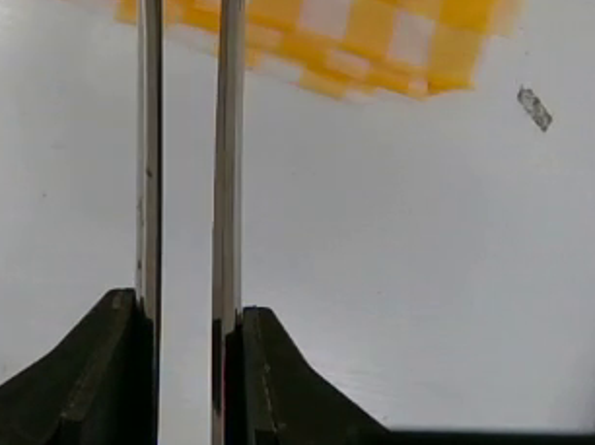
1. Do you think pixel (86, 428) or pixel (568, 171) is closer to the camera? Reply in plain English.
Checking pixel (86, 428) against pixel (568, 171), the one with less depth is pixel (86, 428).
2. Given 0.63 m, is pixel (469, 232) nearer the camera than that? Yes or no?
Yes.
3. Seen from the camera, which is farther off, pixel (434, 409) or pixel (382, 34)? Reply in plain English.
Of pixel (434, 409) and pixel (382, 34), the one with the larger depth is pixel (434, 409).
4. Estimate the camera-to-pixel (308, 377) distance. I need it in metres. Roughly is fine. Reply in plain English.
The z-distance from the camera to pixel (308, 377) is 0.10 m.
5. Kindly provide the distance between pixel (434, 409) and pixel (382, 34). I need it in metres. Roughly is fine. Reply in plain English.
A string stretched from pixel (434, 409) to pixel (382, 34) would measure 0.24 m.
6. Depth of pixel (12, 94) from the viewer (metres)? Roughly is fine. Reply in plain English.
From the viewpoint of this photo, pixel (12, 94) is 0.35 m away.
